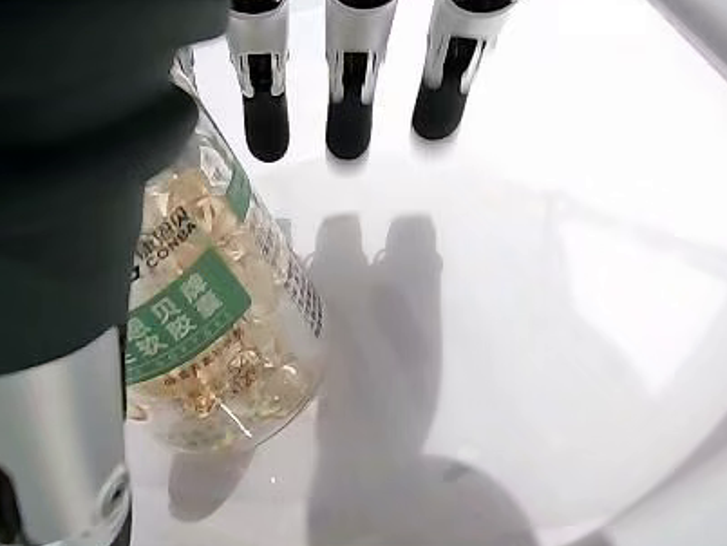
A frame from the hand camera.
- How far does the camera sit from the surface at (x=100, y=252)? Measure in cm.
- 5.7 cm.
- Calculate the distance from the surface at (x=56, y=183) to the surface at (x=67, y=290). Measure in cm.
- 1.3 cm.
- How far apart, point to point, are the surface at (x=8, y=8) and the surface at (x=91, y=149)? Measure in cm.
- 1.3 cm.
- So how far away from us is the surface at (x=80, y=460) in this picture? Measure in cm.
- 6.7 cm.
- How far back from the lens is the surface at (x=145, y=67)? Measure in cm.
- 5.2 cm.
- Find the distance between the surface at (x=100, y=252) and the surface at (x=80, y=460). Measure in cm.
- 2.8 cm.
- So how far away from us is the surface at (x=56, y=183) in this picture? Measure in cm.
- 5.0 cm.
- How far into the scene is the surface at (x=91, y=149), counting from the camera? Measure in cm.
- 5.1 cm.
